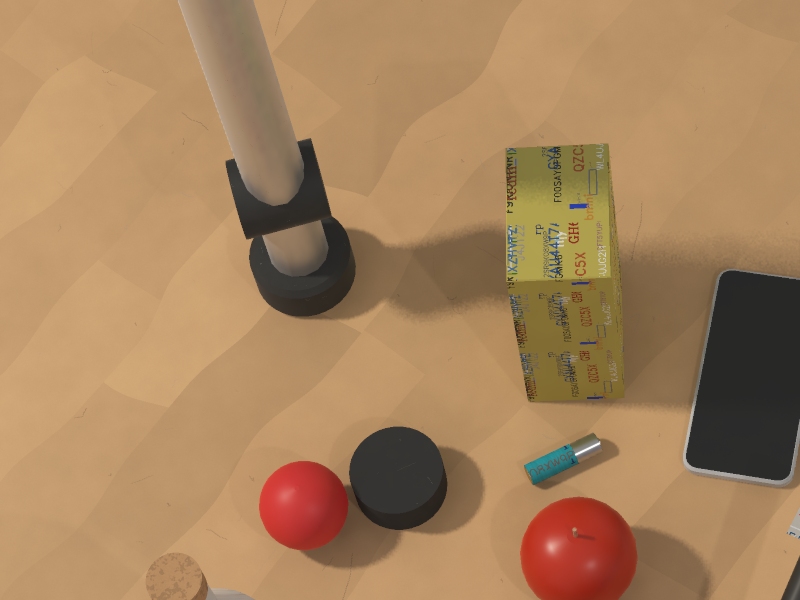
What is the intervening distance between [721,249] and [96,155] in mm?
440

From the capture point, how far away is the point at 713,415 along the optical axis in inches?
68.08

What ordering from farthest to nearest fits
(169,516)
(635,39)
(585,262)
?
(635,39) > (169,516) > (585,262)

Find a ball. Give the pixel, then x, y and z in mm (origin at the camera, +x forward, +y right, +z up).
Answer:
(303, 505), at (1685, -60, -129)

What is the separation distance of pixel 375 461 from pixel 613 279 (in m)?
0.209

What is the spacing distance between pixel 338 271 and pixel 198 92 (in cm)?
19.9

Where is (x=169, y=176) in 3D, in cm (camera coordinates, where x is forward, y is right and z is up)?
(186.7, -16.0, 8.6)

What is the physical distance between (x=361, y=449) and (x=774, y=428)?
264mm

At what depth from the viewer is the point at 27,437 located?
179.0cm

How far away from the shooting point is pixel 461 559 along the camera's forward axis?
171.4cm

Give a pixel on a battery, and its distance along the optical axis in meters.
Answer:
(563, 458), 1.722 meters

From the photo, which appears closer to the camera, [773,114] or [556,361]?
[556,361]

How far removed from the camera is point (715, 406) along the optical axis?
1.732 meters

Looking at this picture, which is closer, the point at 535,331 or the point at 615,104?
the point at 535,331

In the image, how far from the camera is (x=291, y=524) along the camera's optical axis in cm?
168.7

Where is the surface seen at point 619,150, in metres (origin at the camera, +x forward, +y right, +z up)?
(1.834, 0.149, 0.102)

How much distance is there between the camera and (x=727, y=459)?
1715 mm

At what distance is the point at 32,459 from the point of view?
178.2 centimetres

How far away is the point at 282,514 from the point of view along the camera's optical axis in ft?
5.537
